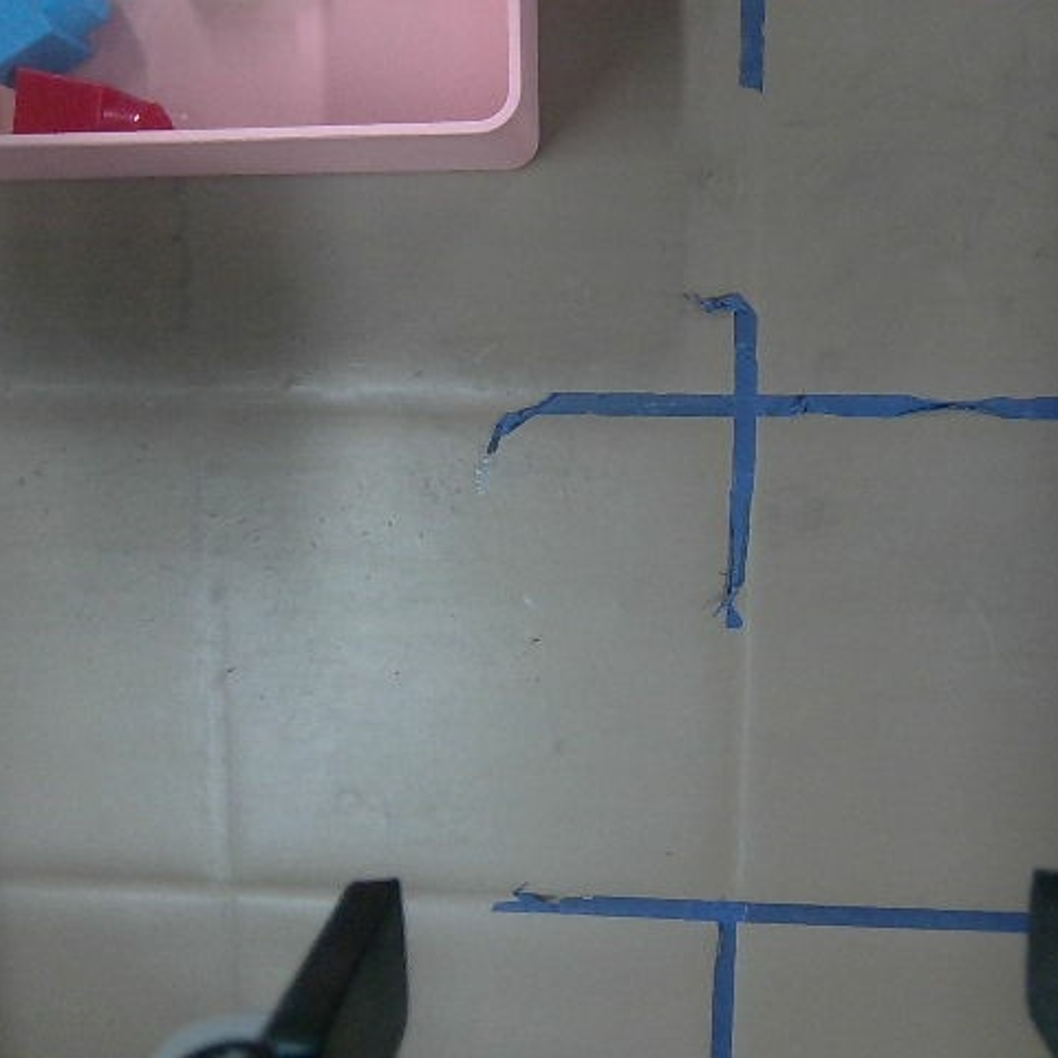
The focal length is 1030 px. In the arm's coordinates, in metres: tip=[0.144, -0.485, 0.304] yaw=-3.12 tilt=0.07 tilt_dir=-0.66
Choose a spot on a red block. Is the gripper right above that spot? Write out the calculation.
Red block: at (49, 104)
Going straight down, the gripper lands at: (701, 609)
Offset right in the image: about -0.268 m
Offset up in the image: about 0.223 m
Image right, in the arm's axes = (cos(yaw), sin(yaw)) = (cos(-3.12), sin(-3.12)) = (-1.000, -0.022)
Image up, in the arm's axes = (-sin(yaw), cos(yaw)) = (0.022, -1.000)
Move = offset right * image right + offset up * image up = -0.268 * (-1.000, -0.022) + 0.223 * (0.022, -1.000) = (0.273, -0.217) m
New position = tip + move = (0.144, -0.485) + (0.273, -0.217) = (0.417, -0.702) m
Distance to move = sqrt(0.273^2 + (-0.217)^2) = 0.349 m
Lined up (within 0.02 m)? 0.349 >= 0.02, so no
